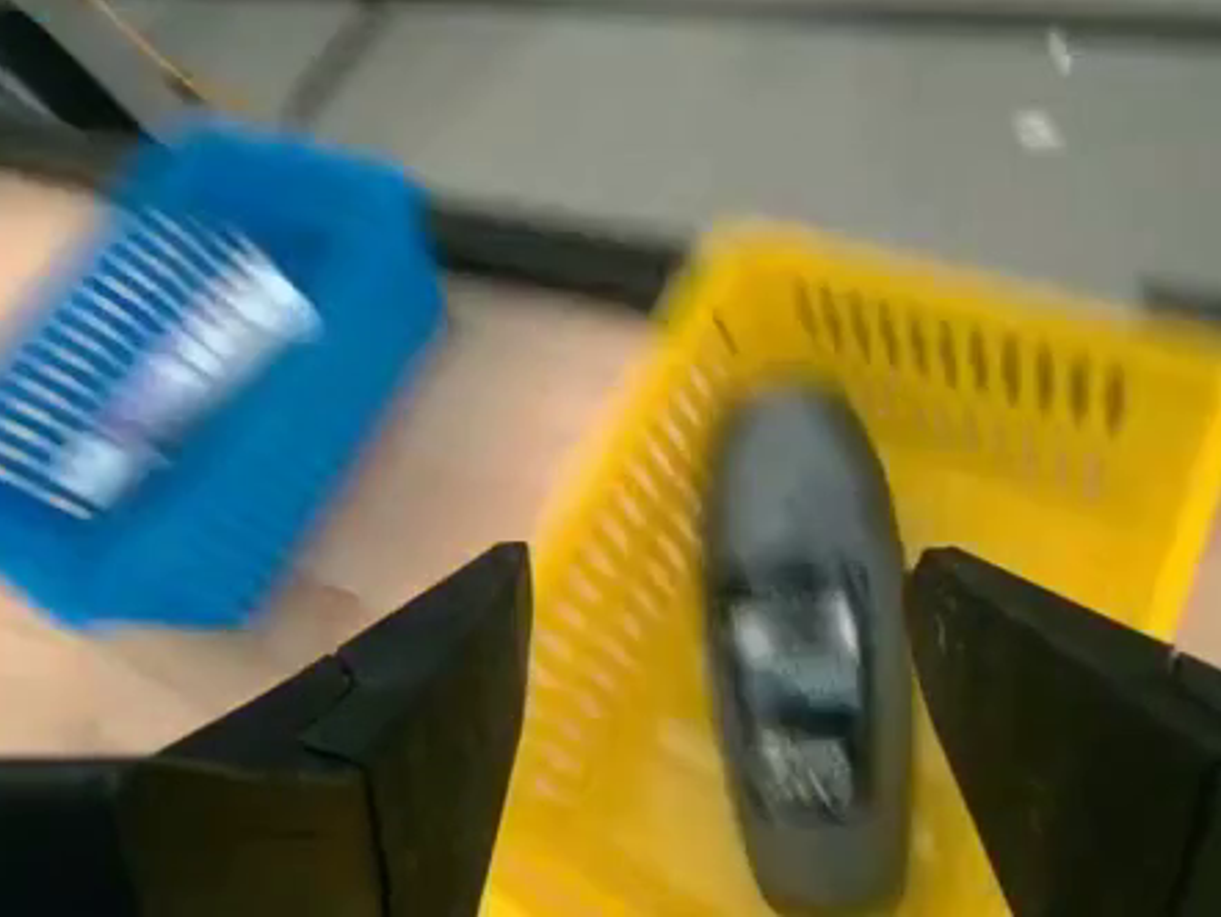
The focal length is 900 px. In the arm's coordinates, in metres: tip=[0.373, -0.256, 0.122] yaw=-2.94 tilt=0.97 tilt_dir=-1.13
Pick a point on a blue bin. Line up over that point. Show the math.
Blue bin: at (172, 556)
Spot straight below the gripper: (824, 734)
Gap right in the picture ~ -0.158 m
Gap up in the picture ~ 0.053 m
Picture right, in the arm's axes = (cos(yaw), sin(yaw)) = (cos(-2.94), sin(-2.94)) = (-0.980, -0.200)
Picture up, in the arm's axes = (-sin(yaw), cos(yaw)) = (0.200, -0.980)
Move = gap right * picture right + gap up * picture up = -0.158 * (-0.980, -0.200) + 0.053 * (0.200, -0.980) = (0.165, -0.020) m
Target = tip + move = (0.373, -0.256) + (0.165, -0.020) = (0.538, -0.276) m
Length of the move = sqrt(0.165**2 + (-0.020)**2) = 0.166 m
Lined up before moving (within 0.02 m)? 0.166 >= 0.02, so no
